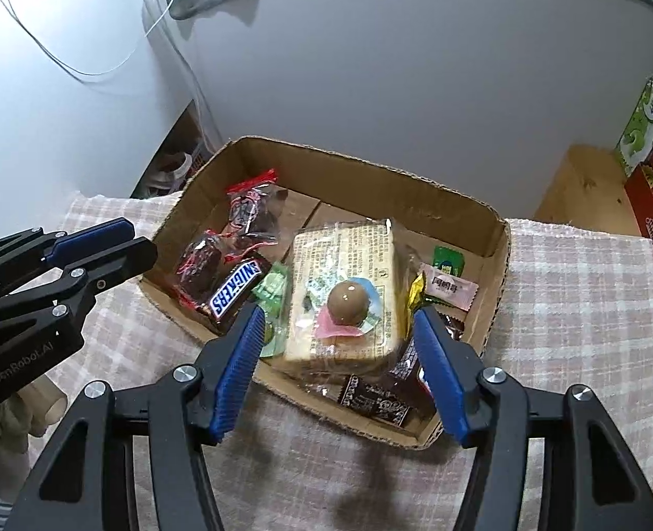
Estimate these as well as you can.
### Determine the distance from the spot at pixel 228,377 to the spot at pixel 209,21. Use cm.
69.5 centimeters

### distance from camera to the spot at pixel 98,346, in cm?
27.8 centimeters

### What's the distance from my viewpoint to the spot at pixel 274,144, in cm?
26.7 centimeters

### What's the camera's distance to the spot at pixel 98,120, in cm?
43.9 centimeters

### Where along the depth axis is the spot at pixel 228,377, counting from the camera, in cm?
8.0 centimeters

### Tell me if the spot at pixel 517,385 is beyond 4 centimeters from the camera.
yes

